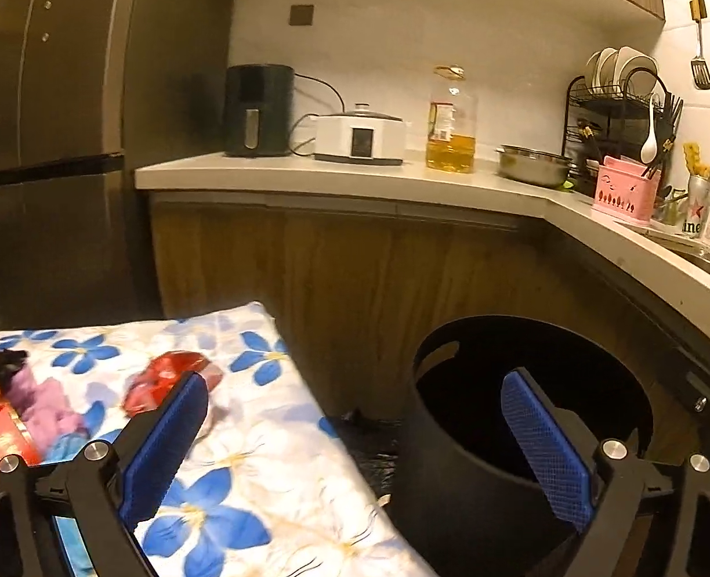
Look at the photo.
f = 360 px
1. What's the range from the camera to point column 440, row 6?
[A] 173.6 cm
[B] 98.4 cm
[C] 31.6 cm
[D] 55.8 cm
B
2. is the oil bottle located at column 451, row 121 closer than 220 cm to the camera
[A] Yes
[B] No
A
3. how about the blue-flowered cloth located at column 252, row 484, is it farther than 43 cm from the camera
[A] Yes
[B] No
B
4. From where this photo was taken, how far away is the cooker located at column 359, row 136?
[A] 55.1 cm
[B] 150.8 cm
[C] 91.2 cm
C
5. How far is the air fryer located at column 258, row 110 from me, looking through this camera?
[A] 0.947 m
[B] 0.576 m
A
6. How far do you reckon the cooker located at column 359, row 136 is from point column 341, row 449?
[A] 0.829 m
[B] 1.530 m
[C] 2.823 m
A
